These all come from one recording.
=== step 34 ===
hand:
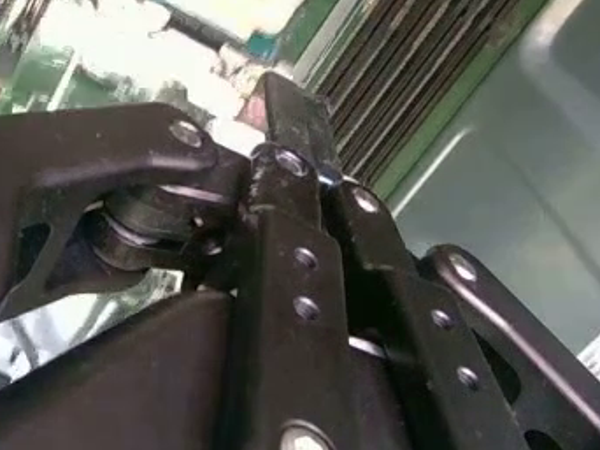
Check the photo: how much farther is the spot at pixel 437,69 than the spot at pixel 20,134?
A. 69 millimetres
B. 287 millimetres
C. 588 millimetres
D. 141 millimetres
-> D. 141 millimetres
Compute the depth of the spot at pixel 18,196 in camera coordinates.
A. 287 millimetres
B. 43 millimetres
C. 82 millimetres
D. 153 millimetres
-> C. 82 millimetres
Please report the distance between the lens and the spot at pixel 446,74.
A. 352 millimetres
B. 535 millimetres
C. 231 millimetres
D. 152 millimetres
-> C. 231 millimetres
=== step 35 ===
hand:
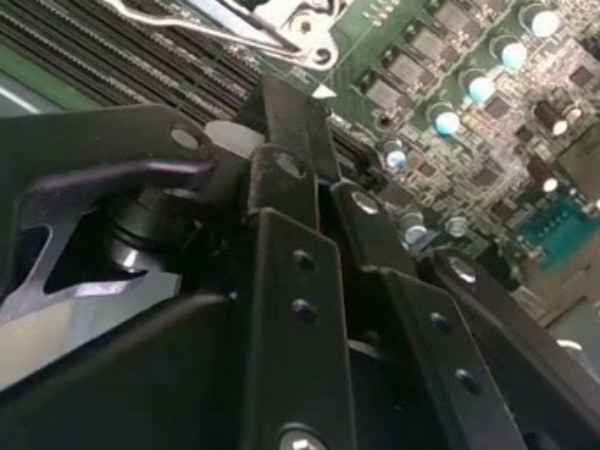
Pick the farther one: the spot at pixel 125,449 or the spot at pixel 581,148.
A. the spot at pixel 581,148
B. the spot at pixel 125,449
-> A. the spot at pixel 581,148
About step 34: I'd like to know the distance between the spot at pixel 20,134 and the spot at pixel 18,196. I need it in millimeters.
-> 14 millimetres.
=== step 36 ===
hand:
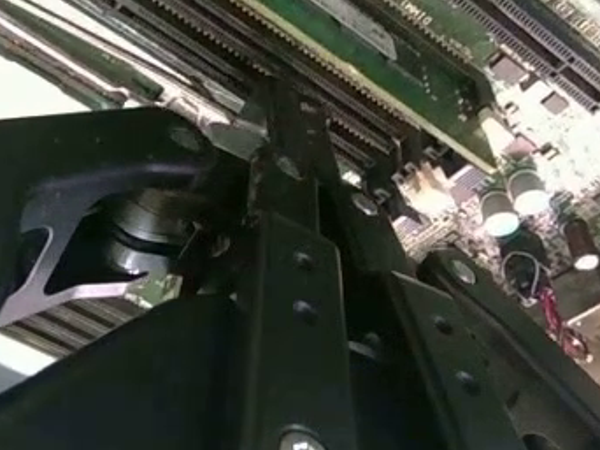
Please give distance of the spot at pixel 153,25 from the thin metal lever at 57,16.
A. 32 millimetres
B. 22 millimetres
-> B. 22 millimetres
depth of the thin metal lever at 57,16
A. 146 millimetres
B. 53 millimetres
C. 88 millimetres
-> A. 146 millimetres
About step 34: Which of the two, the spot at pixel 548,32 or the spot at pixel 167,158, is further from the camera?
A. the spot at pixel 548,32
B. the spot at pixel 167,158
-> A. the spot at pixel 548,32
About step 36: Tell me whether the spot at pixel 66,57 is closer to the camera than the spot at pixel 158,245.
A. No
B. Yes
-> A. No
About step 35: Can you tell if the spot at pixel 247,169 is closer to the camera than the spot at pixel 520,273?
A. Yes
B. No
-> A. Yes
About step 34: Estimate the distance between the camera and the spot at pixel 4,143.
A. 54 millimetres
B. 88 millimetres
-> B. 88 millimetres
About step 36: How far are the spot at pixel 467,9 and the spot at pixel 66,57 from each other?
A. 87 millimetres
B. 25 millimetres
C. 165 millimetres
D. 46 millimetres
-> A. 87 millimetres
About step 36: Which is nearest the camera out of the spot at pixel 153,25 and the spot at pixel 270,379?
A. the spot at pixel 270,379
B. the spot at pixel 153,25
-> A. the spot at pixel 270,379
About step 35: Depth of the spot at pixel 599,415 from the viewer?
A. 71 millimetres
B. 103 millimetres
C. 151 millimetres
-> B. 103 millimetres
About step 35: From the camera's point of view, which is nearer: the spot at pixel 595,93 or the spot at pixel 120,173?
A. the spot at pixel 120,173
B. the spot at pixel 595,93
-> A. the spot at pixel 120,173
